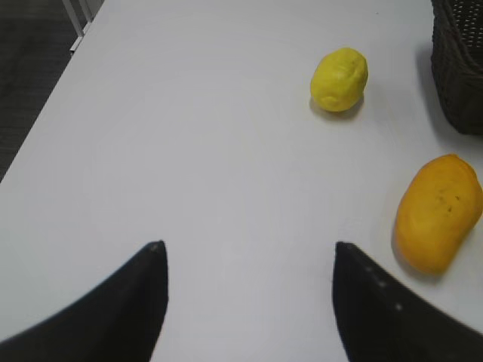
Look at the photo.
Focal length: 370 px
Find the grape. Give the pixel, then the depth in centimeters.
I can't see the grape here.
Still short of the wicker basket seen at <459, 63> after the jaws advance 60 cm straight ahead?
No.
